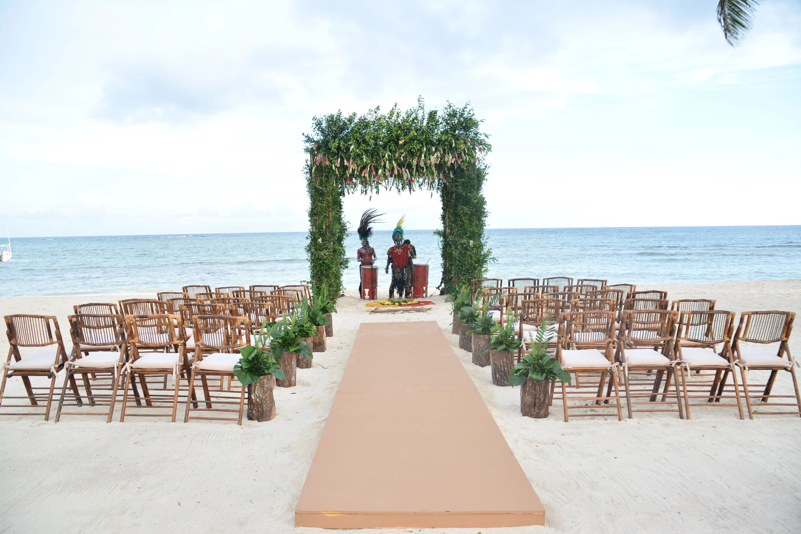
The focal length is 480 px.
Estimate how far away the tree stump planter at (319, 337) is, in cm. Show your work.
Endpoints: (319, 325), (319, 352)
Physical span ≈ 37.3 cm
Apparent span = 352 − 325 = 27 px
Distance = focal length × physical span ÷ apparent span = 480 × 37.3 ÷ 27 = 663.1 cm
